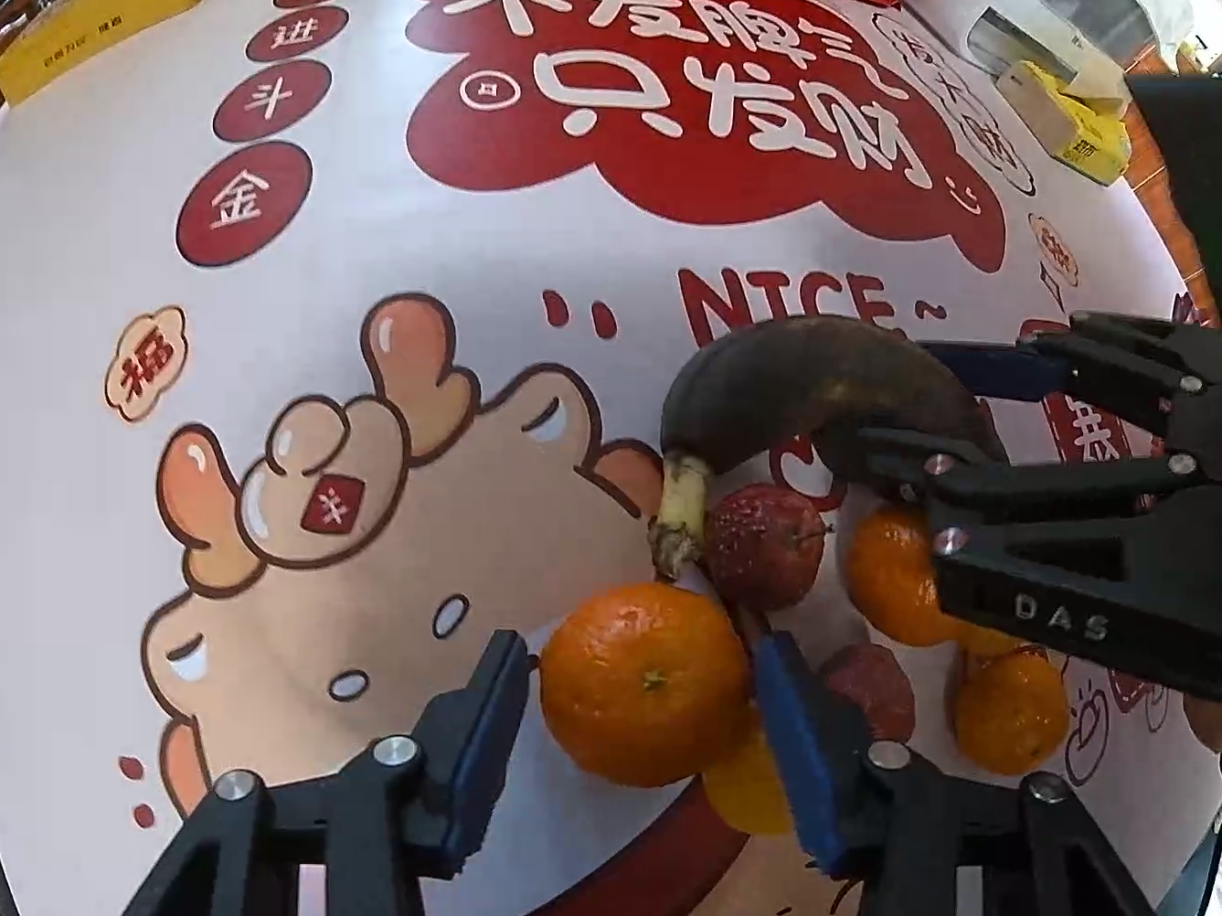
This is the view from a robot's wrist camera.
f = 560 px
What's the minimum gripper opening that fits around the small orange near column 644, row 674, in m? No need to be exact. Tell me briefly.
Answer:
Probably around 0.04 meters.
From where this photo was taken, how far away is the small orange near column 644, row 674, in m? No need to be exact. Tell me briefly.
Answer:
Close to 0.11 meters.
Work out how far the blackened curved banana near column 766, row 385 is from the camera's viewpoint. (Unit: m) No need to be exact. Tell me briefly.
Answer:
0.14 meters, roughly.
